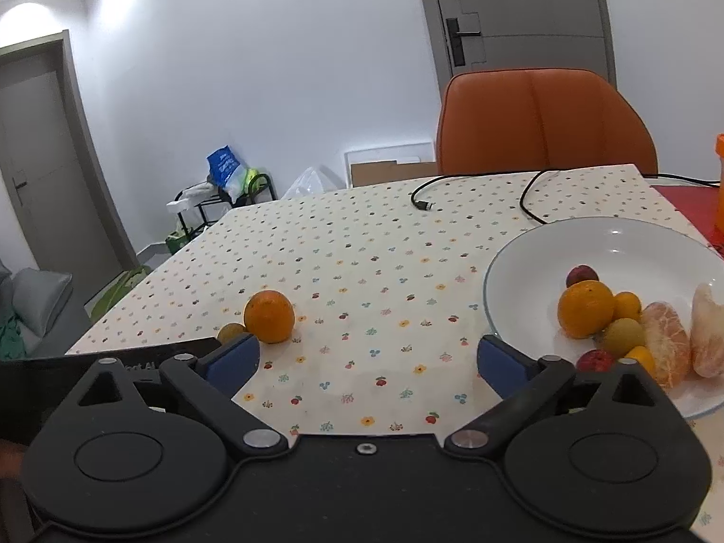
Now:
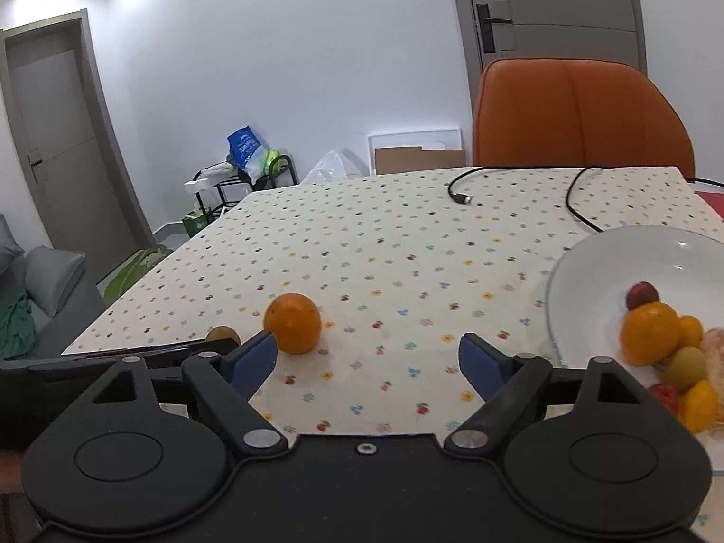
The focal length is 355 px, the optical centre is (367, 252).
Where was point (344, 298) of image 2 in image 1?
[315, 295]
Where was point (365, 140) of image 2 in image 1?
[341, 157]
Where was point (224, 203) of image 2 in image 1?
[206, 222]
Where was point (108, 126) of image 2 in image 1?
[90, 148]
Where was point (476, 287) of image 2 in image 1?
[431, 281]
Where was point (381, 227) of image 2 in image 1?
[349, 234]
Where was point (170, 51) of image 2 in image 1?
[150, 73]
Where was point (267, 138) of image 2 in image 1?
[246, 157]
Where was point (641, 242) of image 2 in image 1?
[583, 232]
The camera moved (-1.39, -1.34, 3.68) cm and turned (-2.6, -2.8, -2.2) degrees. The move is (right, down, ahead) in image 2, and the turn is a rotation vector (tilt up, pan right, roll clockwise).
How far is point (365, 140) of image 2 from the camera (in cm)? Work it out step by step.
Same point in image 1: (341, 157)
Lens distortion: small
Without the rotation = (341, 157) rotated by (2.6, 2.8, 2.2) degrees = (362, 139)
Shift in x = 362 − 365 = -3 px, too small to triangulate
Depth ≈ 171.8 cm
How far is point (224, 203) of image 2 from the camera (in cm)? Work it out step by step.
Same point in image 1: (206, 222)
Lens distortion: too large to triangulate
Depth ≈ 216.7 cm
